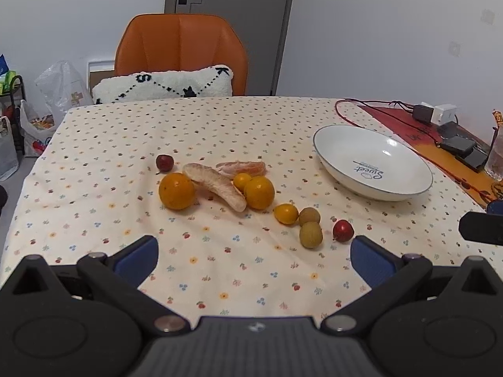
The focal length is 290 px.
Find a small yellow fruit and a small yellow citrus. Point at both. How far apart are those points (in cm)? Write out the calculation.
Small yellow fruit: pixel (286, 213), depth: about 33.2 cm
Small yellow citrus: pixel (258, 190), depth: about 33.8 cm
Offset across the image: about 4.2 cm
Depth offset = 33.8 - 33.2 = 0.6 cm
Distance = sqrt(offset across the image^2 + depth offset^2) = sqrt(4.2^2 + 0.6^2) = 4.2 cm
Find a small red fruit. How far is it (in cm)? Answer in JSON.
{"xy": [343, 231], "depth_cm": 31.7}
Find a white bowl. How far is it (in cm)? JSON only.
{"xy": [365, 160], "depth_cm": 49.3}
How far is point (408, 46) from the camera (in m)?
1.079
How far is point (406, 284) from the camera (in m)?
0.073
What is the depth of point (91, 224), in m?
0.286
